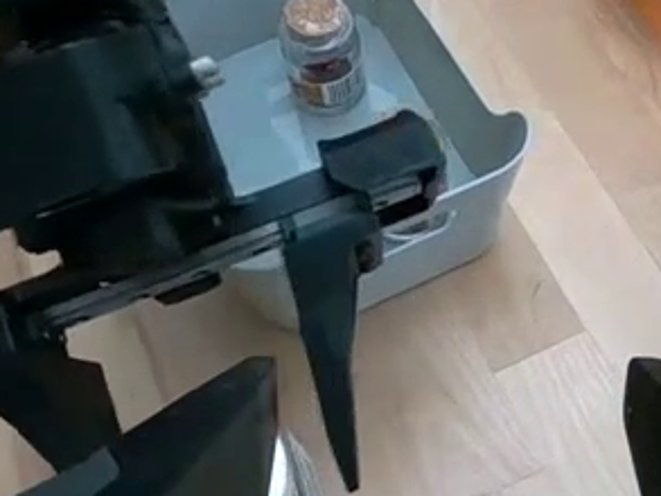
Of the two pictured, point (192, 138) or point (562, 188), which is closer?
point (192, 138)

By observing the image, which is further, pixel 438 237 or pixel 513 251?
pixel 513 251

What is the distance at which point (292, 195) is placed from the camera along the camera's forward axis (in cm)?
22.3

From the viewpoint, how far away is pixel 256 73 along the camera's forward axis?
1.376 feet

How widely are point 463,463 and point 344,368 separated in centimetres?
12.0

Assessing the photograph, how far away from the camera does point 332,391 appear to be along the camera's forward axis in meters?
0.212

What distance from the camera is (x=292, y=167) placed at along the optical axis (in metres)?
0.386

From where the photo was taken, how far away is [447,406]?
31.7 centimetres

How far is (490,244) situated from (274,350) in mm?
113

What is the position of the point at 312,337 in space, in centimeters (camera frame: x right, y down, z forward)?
(-0.5, 2.6, 21.2)

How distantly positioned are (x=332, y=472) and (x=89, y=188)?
7.49 inches

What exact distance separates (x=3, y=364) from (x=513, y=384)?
206 millimetres

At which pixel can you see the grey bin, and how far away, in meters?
[436,66], 0.362 meters

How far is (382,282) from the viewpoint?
1.062 ft

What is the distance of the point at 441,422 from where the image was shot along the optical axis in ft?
1.030

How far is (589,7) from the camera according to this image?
414mm

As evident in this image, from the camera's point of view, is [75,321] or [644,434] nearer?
[644,434]

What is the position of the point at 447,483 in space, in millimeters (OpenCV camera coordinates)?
(50, 99, 302)
